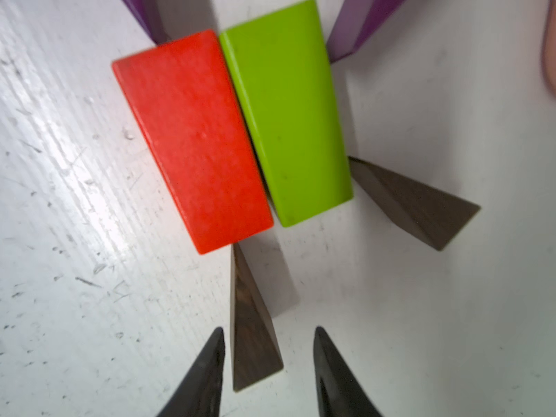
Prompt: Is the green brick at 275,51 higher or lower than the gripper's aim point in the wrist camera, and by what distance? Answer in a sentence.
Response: You need 3.7 in up.

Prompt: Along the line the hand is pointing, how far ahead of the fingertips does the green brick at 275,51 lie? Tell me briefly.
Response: About 0.6 in along the axis.

